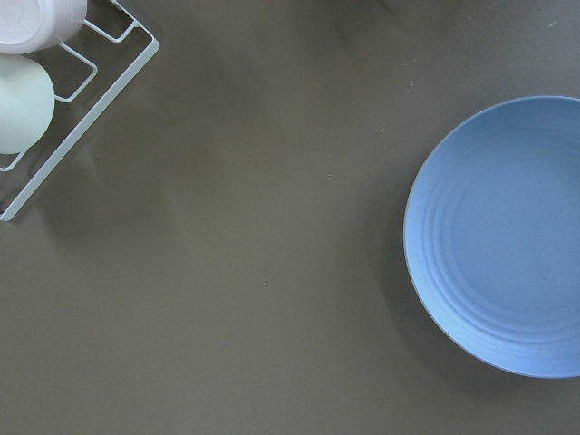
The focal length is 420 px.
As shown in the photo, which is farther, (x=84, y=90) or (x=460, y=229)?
(x=84, y=90)

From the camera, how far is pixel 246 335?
1.254ft

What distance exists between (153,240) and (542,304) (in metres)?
0.35

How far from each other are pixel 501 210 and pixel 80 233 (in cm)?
38.3

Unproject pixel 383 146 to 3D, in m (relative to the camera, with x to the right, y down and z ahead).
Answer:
(0.083, -0.066, 0.377)

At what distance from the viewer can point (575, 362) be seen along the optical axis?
339 millimetres

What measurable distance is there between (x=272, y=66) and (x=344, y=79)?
6.8 centimetres

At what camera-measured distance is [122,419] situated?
39.0 centimetres

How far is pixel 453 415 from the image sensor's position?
14.31 inches

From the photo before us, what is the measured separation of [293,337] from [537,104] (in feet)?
0.93

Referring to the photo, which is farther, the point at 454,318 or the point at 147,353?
the point at 147,353

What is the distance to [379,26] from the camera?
0.38m

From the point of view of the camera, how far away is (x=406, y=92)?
37.6 centimetres

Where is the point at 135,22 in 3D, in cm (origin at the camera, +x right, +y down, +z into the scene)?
(-14.4, -18.3, 39.0)

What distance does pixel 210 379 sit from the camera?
0.38 meters

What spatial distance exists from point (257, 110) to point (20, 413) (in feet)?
1.20

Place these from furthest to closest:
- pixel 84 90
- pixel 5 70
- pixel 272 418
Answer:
1. pixel 84 90
2. pixel 272 418
3. pixel 5 70

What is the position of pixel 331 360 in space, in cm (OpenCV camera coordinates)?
(3.6, 12.5, 37.5)

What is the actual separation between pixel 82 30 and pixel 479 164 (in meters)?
0.39

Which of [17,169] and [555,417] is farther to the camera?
[17,169]

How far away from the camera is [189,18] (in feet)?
1.30

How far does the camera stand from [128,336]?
1.287 feet

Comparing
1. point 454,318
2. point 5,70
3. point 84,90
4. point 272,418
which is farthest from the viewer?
point 84,90
